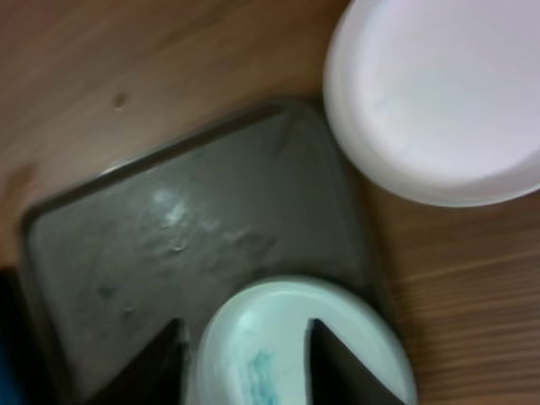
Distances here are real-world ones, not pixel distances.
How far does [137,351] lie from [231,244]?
0.177 meters

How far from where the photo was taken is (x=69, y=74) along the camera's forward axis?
0.395 metres

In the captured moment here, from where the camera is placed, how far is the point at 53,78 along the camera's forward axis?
0.403 m

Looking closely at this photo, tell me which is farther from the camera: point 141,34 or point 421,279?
point 141,34

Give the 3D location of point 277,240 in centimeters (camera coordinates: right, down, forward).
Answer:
(0.6, 3.4, 33.6)

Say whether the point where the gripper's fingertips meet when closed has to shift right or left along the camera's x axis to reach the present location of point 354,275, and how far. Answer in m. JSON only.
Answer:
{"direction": "right", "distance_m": 0.078}

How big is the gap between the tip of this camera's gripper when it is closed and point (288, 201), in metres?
0.237

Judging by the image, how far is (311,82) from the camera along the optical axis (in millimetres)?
313

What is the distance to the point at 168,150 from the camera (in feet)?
1.187

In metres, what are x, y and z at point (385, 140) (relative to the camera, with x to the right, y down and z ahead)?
(0.090, -0.049, 0.293)

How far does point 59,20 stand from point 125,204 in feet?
0.728

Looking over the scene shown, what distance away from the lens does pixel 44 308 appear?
17.39 inches

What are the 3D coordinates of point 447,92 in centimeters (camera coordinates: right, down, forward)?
(13.0, -8.1, 27.7)

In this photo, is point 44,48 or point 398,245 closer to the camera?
point 398,245

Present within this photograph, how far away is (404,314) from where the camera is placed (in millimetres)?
309

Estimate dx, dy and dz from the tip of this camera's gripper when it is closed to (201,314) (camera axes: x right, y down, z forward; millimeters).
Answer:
(-64, 80, 275)

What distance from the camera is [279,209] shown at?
332 mm

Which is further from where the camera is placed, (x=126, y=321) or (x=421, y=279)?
(x=126, y=321)

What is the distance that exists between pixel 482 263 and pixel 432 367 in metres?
0.095

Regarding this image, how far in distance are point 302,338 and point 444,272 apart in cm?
13.4

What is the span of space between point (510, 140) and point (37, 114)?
476 millimetres

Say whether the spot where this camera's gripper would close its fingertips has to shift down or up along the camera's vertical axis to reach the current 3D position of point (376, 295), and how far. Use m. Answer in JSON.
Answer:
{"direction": "down", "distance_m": 0.044}

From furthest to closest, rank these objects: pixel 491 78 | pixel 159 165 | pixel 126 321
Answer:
pixel 126 321
pixel 159 165
pixel 491 78

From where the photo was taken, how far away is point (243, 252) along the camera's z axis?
1.141 feet

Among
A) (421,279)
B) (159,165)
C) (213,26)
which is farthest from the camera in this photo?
(159,165)

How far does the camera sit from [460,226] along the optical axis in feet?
0.947

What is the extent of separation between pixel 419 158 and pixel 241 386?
0.266 metres
